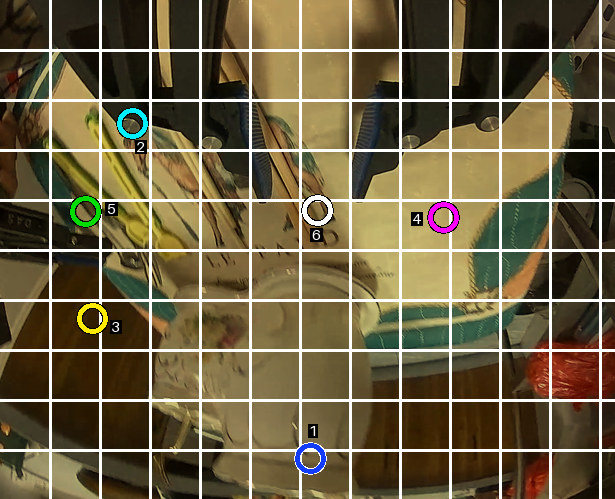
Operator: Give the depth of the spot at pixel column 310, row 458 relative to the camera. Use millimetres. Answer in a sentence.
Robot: The camera sees the spot at pixel column 310, row 458 at a depth of 102 mm.
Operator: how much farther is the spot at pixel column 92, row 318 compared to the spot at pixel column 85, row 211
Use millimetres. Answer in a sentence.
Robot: The spot at pixel column 92, row 318 is farther from the camera than the spot at pixel column 85, row 211 by 226 mm.
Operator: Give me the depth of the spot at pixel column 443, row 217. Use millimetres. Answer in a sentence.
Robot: Seen from the camera, the spot at pixel column 443, row 217 lies at a depth of 151 mm.
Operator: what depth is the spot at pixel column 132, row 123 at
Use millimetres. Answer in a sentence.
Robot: The distance between the lens and the spot at pixel column 132, row 123 is 65 mm.
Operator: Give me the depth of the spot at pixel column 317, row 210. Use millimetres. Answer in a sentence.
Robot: From the lens, the spot at pixel column 317, row 210 is about 165 mm away.
